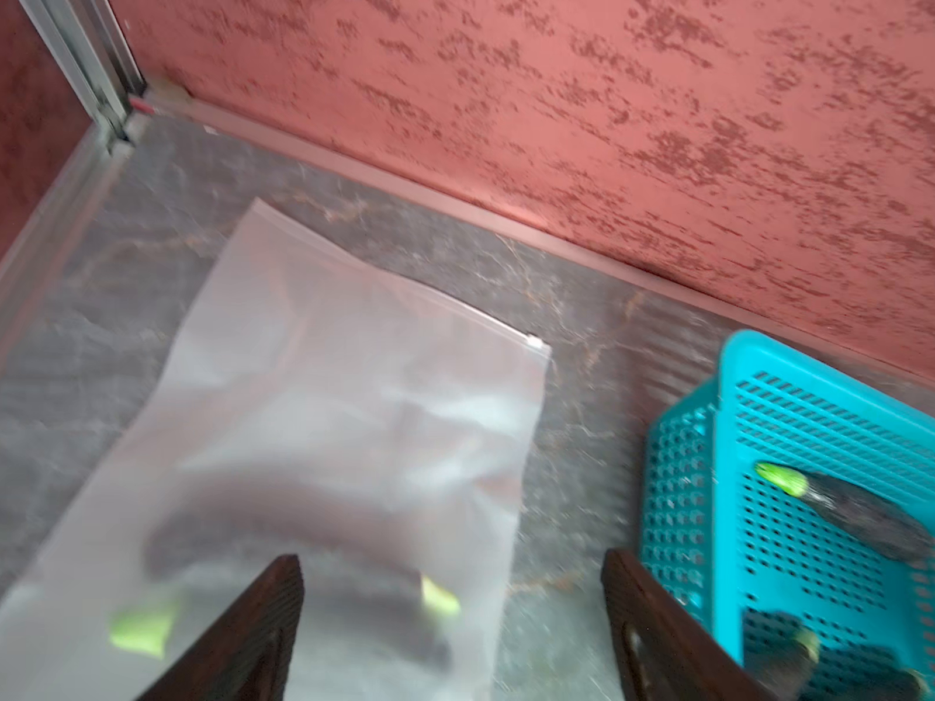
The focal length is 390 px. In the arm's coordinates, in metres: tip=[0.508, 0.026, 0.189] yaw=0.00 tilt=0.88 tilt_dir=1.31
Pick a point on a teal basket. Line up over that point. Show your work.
Teal basket: pixel (765, 573)
Spot straight below the gripper: (369, 532)
Gap right in the picture ≈ 0.326 m
Gap up in the picture ≈ -0.034 m
Picture right, in the arm's axes = (cos(yaw), sin(yaw)) = (cos(0.00), sin(0.00)) = (1.000, 0.000)
Picture up, in the arm's axes = (-sin(yaw), cos(yaw)) = (0.000, 1.000)
Move = gap right · picture right + gap up · picture up = 0.326 · (1.000, 0.000) + (-0.034) · (0.000, 1.000) = (0.326, -0.034) m
Goal = tip + move = (0.508, 0.026) + (0.326, -0.034) = (0.834, -0.008) m
Distance to move = √(0.326² + (-0.034)²) = 0.328 m
Lined up already (within 0.02 m)? 0.328 ≥ 0.02, so no
